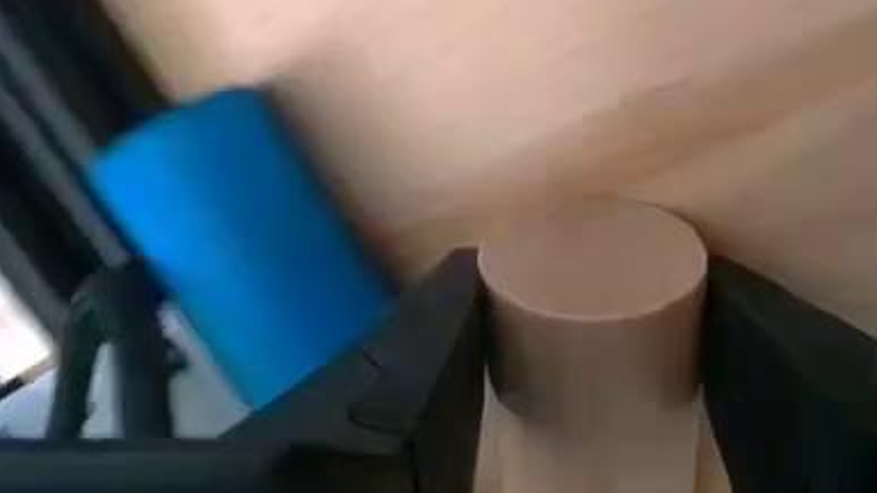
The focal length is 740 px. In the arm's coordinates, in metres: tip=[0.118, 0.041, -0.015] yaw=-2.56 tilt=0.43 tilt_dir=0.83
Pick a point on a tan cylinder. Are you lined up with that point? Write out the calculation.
Tan cylinder: at (590, 304)
Spot straight below the gripper: (583, 292)
Error right in the picture ≈ 0.007 m
Error up in the picture ≈ 0.012 m
Picture right, in the arm's axes = (cos(yaw), sin(yaw)) = (cos(-2.56), sin(-2.56)) = (-0.836, -0.549)
Picture up, in the arm's axes = (-sin(yaw), cos(yaw)) = (0.549, -0.836)
Move = error right × picture right + error up × picture up = 0.007 × (-0.836, -0.549) + 0.012 × (0.549, -0.836) = (0.001, -0.014) m
Target = tip + move = (0.118, 0.041) + (0.001, -0.014) = (0.119, 0.027) m
Distance to move = √(0.001² + (-0.014)²) = 0.014 m
Lined up (within 0.02 m)? 0.014 < 0.02, so yes
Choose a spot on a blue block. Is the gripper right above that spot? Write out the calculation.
Blue block: at (236, 247)
Spot straight below the gripper: (583, 292)
Error right in the picture ≈ -0.051 m
Error up in the picture ≈ 0.004 m
Picture right, in the arm's axes = (cos(yaw), sin(yaw)) = (cos(-2.56), sin(-2.56)) = (-0.836, -0.549)
Picture up, in the arm's axes = (-sin(yaw), cos(yaw)) = (0.549, -0.836)
Move = error right × picture right + error up × picture up = -0.051 × (-0.836, -0.549) + 0.004 × (0.549, -0.836) = (0.045, 0.025) m
Target = tip + move = (0.118, 0.041) + (0.045, 0.025) = (0.163, 0.066) m
Distance to move = √(0.045² + 0.025²) = 0.051 m
Lined up (within 0.02 m)? 0.051 ≥ 0.02, so no
